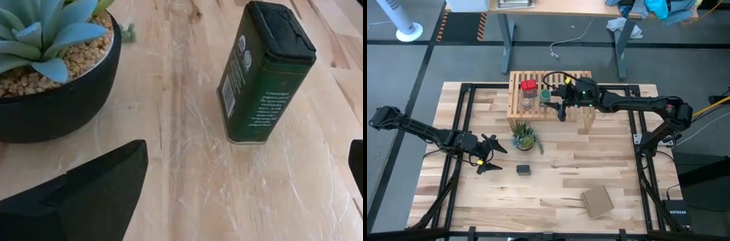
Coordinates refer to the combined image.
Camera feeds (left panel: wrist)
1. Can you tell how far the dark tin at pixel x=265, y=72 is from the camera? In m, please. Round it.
In camera coordinates, the dark tin at pixel x=265, y=72 has a depth of 0.16 m.
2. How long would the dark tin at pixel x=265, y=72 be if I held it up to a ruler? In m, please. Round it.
The overall length of the dark tin at pixel x=265, y=72 works out to 0.10 m.
